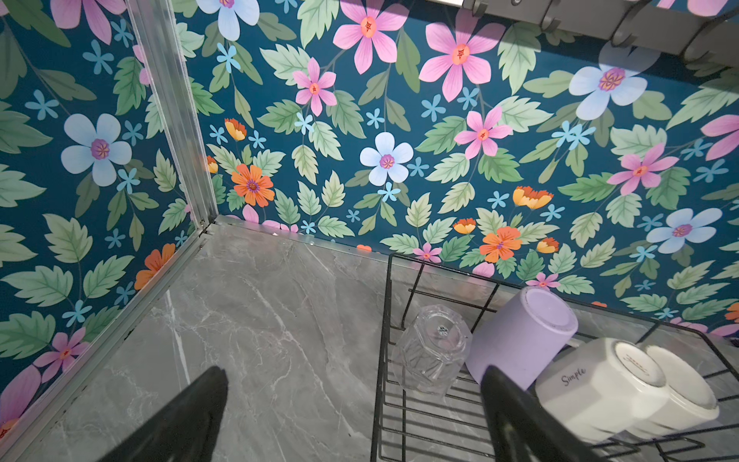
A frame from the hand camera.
Suppose someone nudged the lilac tumbler farther from the gripper. In the camera's view, would it shift left or right?
A) right
B) left
A) right

After spinning the image half a turn, is the lilac tumbler on the left-hand side?
A) yes
B) no
A) yes

Splitting the photo into two halves along a vertical line through the gripper, is the white mug found in the right or left part?
A) left
B) right
B) right

If the image gets a direction arrow showing which way the white mug must move to reach the gripper, does it point right or left?
A) right
B) left
B) left

